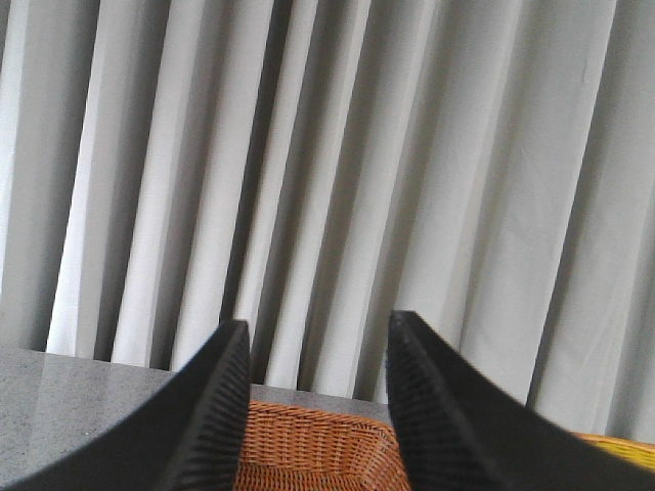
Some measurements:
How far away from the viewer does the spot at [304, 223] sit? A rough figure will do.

~31 in

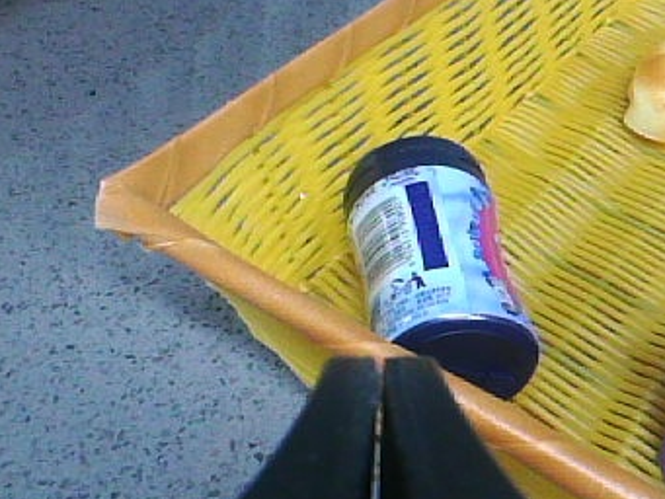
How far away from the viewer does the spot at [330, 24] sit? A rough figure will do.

~18 in

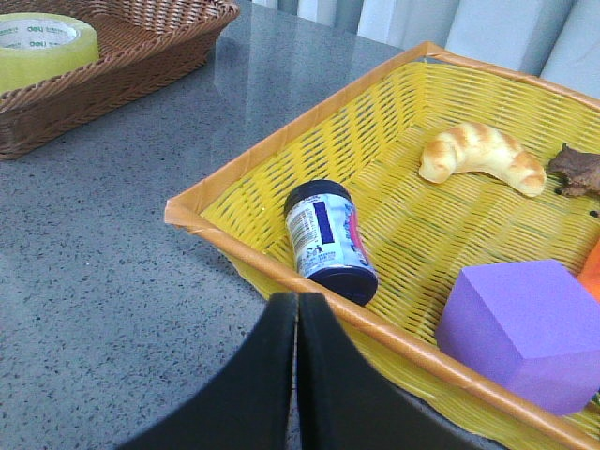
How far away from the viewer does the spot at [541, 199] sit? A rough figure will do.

~16 in

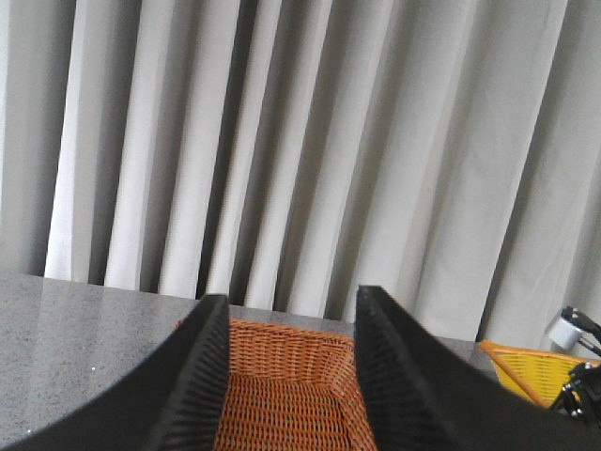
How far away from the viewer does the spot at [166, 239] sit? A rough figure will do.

~31 in

